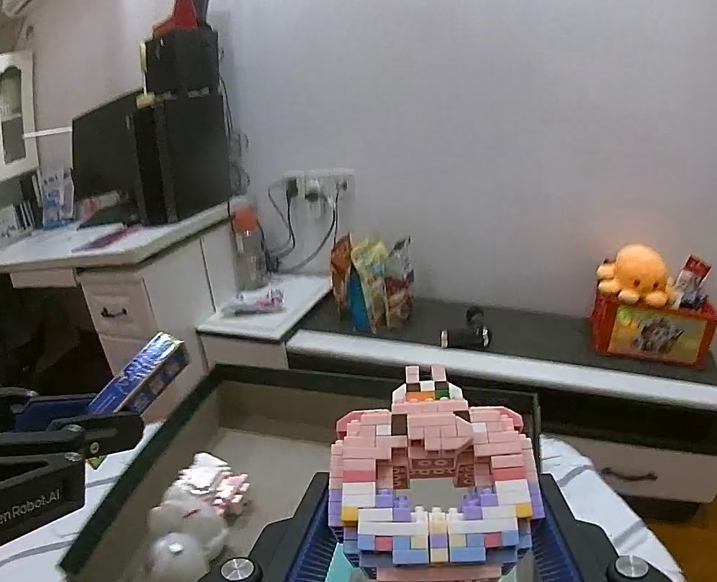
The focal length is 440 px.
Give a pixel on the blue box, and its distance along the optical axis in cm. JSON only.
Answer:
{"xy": [148, 374], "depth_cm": 20.2}

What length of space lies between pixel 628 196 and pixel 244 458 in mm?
1144

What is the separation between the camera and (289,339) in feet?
3.880

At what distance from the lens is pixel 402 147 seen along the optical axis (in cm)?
122.9

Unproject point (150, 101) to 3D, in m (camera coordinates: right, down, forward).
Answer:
(-0.605, -0.561, 1.091)

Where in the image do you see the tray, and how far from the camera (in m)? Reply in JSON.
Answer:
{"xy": [166, 442], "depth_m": 0.308}

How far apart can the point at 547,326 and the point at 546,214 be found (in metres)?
0.316

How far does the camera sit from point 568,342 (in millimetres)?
1067

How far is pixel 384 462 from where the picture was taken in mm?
97

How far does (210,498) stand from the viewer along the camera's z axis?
0.275m

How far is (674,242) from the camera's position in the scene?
1.014 meters

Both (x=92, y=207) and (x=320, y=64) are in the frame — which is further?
(x=92, y=207)

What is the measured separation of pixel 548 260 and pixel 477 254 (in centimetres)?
20.6

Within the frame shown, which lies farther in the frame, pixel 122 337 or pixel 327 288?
pixel 327 288

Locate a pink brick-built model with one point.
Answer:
(433, 478)

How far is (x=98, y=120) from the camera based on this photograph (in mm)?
1390

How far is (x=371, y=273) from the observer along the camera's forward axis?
1.155 meters

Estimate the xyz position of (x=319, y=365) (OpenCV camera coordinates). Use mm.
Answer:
(-103, 190, 1144)

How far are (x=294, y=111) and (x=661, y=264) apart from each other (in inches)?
44.10

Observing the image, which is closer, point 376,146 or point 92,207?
point 376,146
